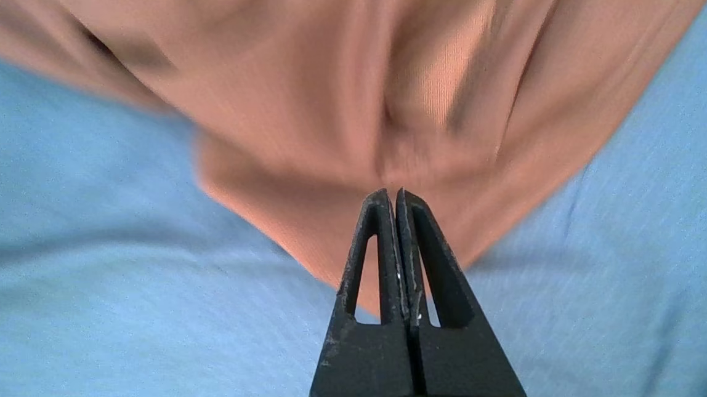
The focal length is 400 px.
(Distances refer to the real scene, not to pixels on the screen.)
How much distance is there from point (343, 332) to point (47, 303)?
0.636 feet

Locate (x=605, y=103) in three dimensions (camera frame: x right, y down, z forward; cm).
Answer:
(10.4, -4.0, 16.3)

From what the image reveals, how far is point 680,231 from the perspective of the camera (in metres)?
0.167

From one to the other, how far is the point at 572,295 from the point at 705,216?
63 mm

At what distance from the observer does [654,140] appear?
6.56 inches

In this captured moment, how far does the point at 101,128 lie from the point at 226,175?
0.073 m

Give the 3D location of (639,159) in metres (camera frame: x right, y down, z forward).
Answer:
(0.123, -0.017, 0.168)

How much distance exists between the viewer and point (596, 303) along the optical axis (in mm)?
174

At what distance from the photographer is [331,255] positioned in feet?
0.535

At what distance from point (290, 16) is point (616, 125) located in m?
0.141

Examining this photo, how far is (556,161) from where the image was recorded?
0.554 feet

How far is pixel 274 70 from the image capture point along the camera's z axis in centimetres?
15.4

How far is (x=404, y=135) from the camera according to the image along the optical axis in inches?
6.20

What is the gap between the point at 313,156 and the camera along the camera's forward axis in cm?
16.0

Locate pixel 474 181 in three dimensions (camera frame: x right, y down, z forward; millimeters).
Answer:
(52, -7, 171)

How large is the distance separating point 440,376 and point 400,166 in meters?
0.100

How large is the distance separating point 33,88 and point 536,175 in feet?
0.757

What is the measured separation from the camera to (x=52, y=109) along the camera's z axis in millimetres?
184
